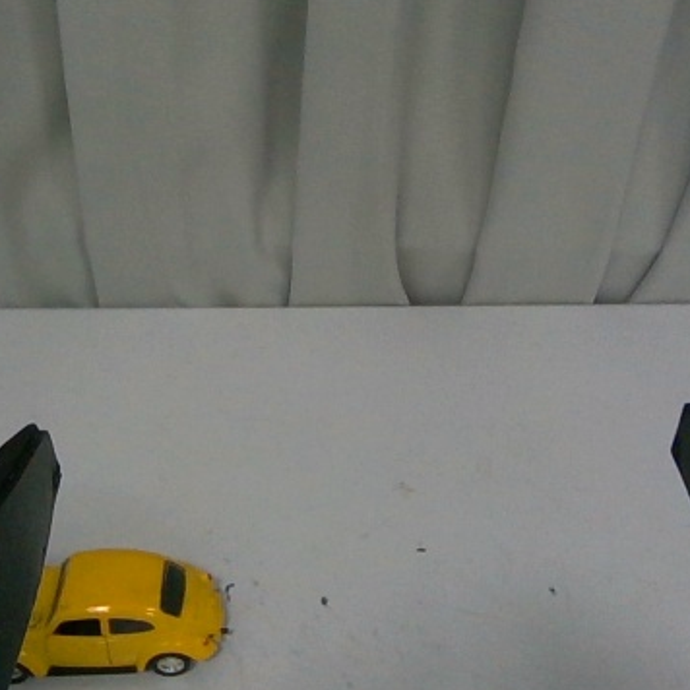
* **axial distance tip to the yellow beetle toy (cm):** 12.0
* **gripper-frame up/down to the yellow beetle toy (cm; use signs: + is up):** -21.1
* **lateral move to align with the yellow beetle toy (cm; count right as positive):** -6.9
